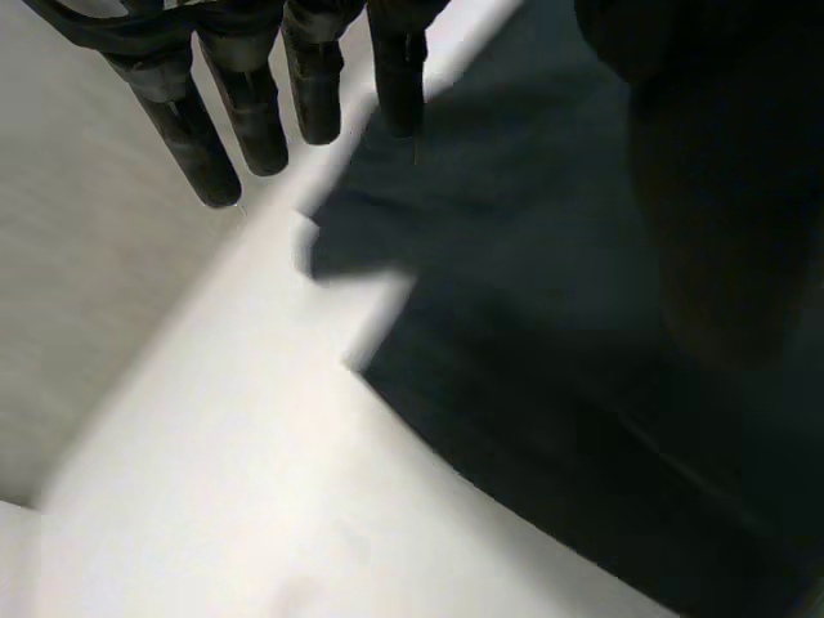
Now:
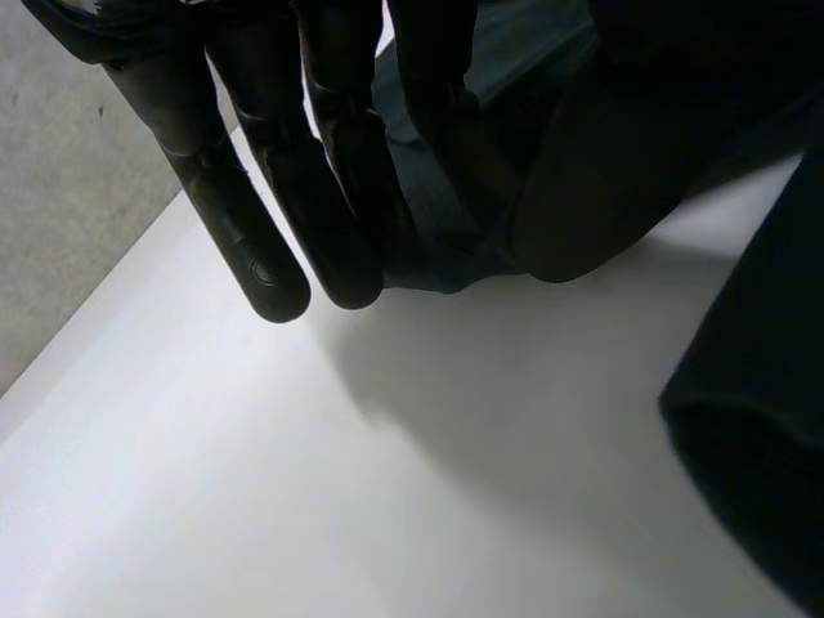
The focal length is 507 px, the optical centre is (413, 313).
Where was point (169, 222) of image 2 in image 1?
[175, 325]
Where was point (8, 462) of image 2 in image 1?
[84, 500]
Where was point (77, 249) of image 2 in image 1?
[107, 351]
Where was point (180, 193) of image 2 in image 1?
[179, 303]
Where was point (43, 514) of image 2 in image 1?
[130, 513]
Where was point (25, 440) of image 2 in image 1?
[94, 484]
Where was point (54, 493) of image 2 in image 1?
[135, 501]
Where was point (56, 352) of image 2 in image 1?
[98, 427]
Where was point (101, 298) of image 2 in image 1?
[128, 384]
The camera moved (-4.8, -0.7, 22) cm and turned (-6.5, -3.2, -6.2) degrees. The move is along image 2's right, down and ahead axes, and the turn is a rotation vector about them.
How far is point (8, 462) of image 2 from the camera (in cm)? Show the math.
In image 1: (84, 500)
Lens distortion: small
With the camera's turn undone = (84, 500) rotated by (6.5, 3.2, 6.2) degrees = (118, 400)
Parallax in x = 118 - 8 = 110 px
Pixels from centre = 118 - 413 = -295 px
Depth = (focal length * move right - pixels from centre * move ahead) / parallax = (507 * (-4.8) - (-295) * 22) / 110 = (-2433.6 - (-6490)) / 110 = 4056.4 / 110 = 36.9 cm
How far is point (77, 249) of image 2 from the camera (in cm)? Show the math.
In image 1: (107, 351)
Lens distortion: small
With the camera's turn undone = (107, 351) rotated by (6.5, 3.2, 6.2) degrees = (145, 262)
Parallax in x = 145 - 77 = 68 px
Pixels from centre = 145 - 413 = -268 px
Depth = (focal length * move right - pixels from centre * move ahead) / parallax = (507 * (-4.8) - (-268) * 22) / 68 = (-2433.6 - (-5896)) / 68 = 3462.4 / 68 = 50.9 cm
